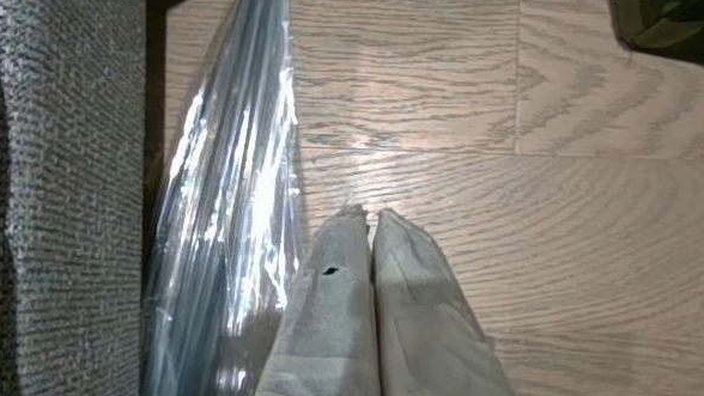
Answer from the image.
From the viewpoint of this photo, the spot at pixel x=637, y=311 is 59.6 centimeters away.
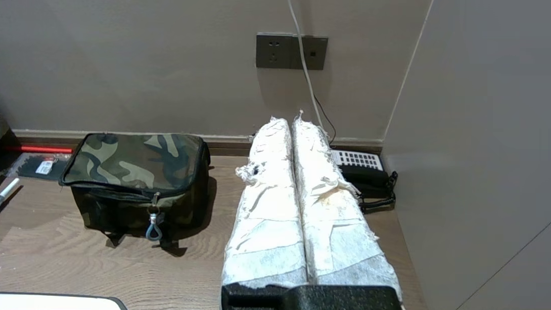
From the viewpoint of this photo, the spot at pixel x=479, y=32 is 58.2 centimeters away.
